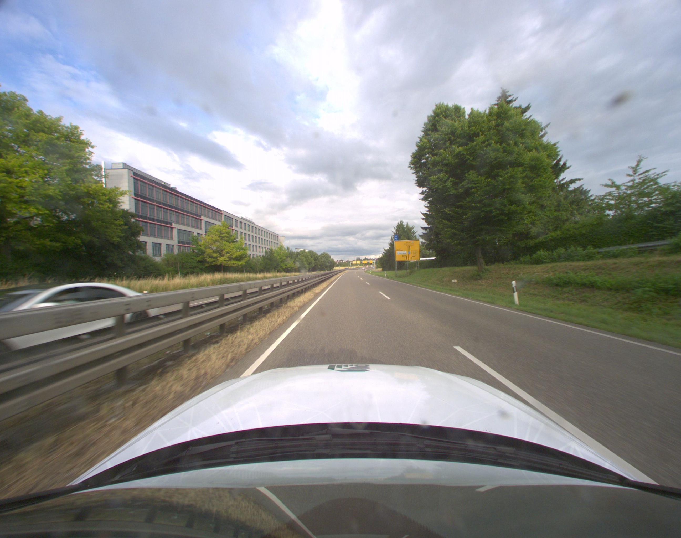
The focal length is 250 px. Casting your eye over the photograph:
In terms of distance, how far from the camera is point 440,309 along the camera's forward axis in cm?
921

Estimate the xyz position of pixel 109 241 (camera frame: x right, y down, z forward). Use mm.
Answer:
(-20363, -2268, 22014)

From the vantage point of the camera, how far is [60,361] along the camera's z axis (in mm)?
2235

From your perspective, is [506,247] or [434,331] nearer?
[434,331]

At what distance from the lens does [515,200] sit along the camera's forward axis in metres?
16.0

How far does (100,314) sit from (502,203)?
18575 millimetres

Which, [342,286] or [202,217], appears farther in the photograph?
[202,217]

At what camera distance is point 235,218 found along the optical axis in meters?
79.2

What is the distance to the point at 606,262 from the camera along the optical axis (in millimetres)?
11746

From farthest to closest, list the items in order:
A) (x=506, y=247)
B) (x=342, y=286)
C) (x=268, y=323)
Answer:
(x=506, y=247) > (x=342, y=286) > (x=268, y=323)

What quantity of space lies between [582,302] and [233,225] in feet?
269

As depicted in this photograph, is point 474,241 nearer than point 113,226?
Yes

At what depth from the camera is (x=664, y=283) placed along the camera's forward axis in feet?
27.5

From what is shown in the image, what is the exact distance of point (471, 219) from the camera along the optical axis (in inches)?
683

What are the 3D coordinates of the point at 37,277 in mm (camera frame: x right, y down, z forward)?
(-21299, 667, 17611)

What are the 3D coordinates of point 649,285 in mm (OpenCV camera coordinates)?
(10559, 619, 8831)

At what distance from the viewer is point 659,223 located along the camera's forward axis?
1400 centimetres

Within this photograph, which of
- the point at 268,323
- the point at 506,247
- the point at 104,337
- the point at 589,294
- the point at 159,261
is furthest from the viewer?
the point at 159,261

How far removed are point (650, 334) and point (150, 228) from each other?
5777 cm

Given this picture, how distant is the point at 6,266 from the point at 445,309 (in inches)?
1031

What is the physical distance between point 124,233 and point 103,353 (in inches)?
1244

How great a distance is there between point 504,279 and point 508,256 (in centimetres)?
1153

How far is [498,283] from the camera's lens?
17039 millimetres
